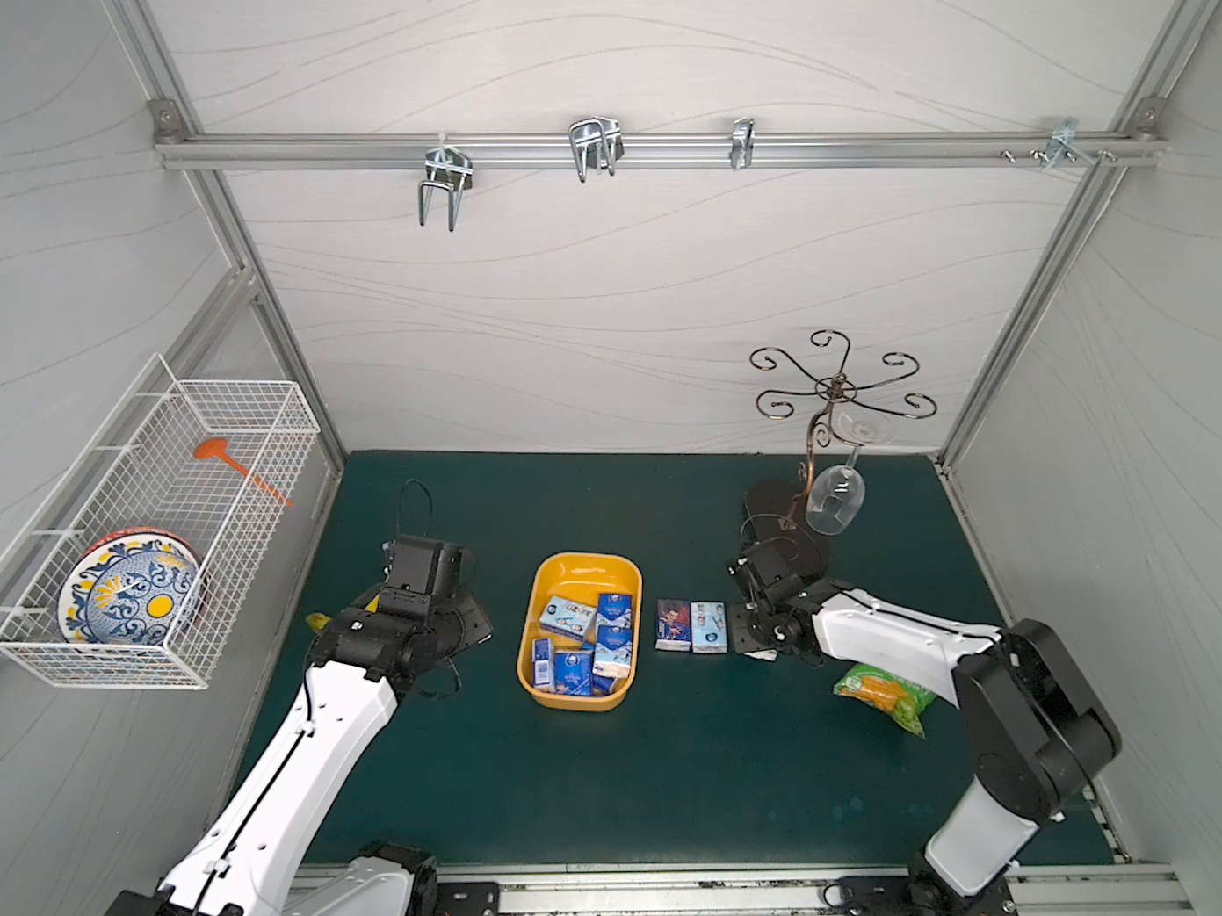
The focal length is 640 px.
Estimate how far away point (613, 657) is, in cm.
89.8
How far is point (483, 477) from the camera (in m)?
1.211
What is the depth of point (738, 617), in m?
0.862
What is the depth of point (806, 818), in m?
0.825
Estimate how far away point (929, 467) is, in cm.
124.1
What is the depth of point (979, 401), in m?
1.142
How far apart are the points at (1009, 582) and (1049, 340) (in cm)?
40.5
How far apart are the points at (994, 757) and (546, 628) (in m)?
0.635
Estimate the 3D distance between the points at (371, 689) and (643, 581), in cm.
53.6
